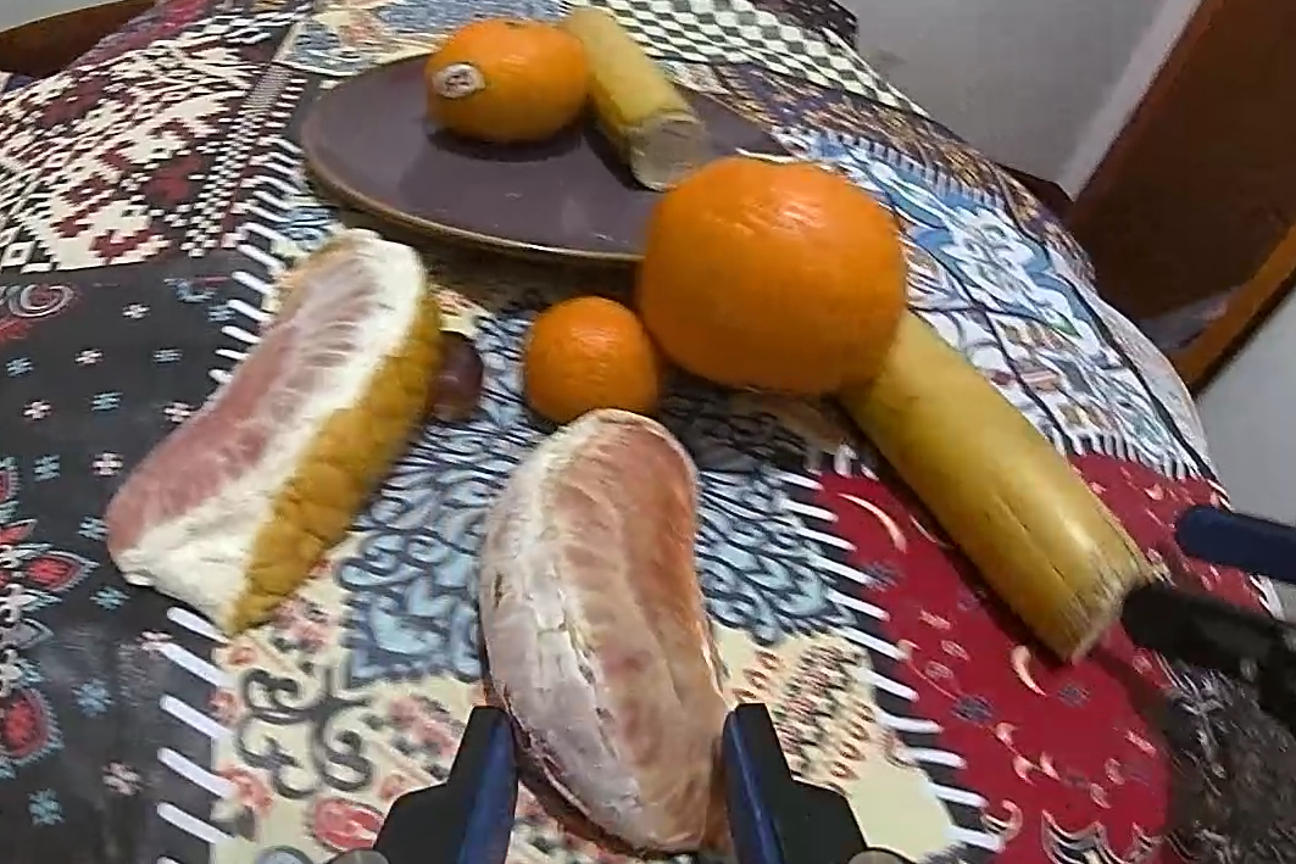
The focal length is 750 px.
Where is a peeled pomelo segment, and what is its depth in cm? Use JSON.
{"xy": [595, 613], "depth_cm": 11.9}
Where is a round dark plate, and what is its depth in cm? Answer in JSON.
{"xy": [540, 200], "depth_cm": 23.8}
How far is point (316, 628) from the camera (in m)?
0.129
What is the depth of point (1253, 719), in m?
0.169
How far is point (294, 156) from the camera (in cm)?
21.9
